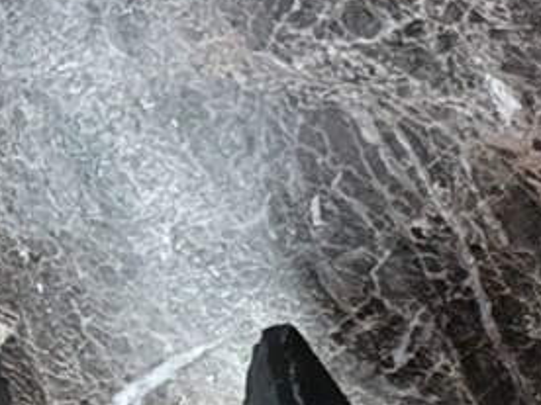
Operator: distance camera the spot at x=242, y=16
I need it in millimetres. A rough figure will do. Say it as you would aloud.
Robot: one hundred twenty-nine millimetres
Operator: Find the depth of the spot at x=183, y=216. I need it in millimetres. A rough figure will do. Say it as you would aloud.
Robot: one hundred thirty-eight millimetres
Operator: The spot at x=100, y=319 — depth in millimetres? A rough figure will do. Say it as you would aloud.
Robot: one hundred forty-eight millimetres
Operator: How far off is the spot at x=351, y=339 from whoever took this picture in millimetres? A rough figure will do. Say it as you would aloud.
Robot: one hundred twenty-eight millimetres
